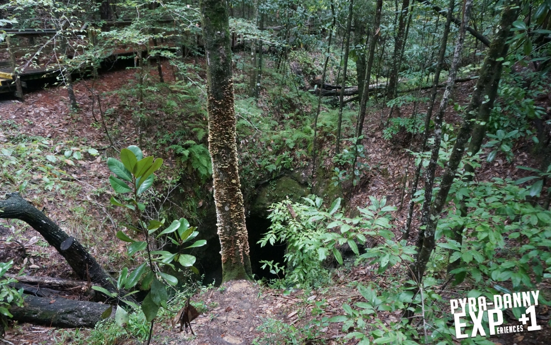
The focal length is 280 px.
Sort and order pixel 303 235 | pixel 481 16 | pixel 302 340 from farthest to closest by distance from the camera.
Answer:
pixel 481 16 → pixel 303 235 → pixel 302 340

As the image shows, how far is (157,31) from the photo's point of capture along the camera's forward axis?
367 inches

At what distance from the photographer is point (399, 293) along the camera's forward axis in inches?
86.7

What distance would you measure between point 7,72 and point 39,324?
7.45 metres

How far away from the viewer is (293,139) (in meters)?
8.98

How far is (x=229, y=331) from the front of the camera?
3.65m

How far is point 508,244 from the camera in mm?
4094

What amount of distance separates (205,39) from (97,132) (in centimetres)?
528

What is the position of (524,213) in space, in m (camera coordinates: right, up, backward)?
(1.94, -0.32, -2.17)

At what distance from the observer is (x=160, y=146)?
26.0 feet

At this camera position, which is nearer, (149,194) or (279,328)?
(279,328)

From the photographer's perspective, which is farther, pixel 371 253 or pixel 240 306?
pixel 240 306

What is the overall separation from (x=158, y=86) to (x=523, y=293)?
910 cm

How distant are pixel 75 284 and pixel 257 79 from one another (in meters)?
8.20

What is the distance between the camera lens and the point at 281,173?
902 centimetres

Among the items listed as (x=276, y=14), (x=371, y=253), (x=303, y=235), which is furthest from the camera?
(x=276, y=14)

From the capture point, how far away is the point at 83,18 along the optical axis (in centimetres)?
1098

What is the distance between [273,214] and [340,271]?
196 centimetres

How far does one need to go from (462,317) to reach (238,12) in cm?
1789

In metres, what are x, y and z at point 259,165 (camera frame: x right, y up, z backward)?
(-0.53, 0.23, -9.09)

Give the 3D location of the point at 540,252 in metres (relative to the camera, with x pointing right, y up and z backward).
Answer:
(1.91, -0.58, -2.00)

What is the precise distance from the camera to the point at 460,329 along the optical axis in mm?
2072

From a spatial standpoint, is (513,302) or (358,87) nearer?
(513,302)
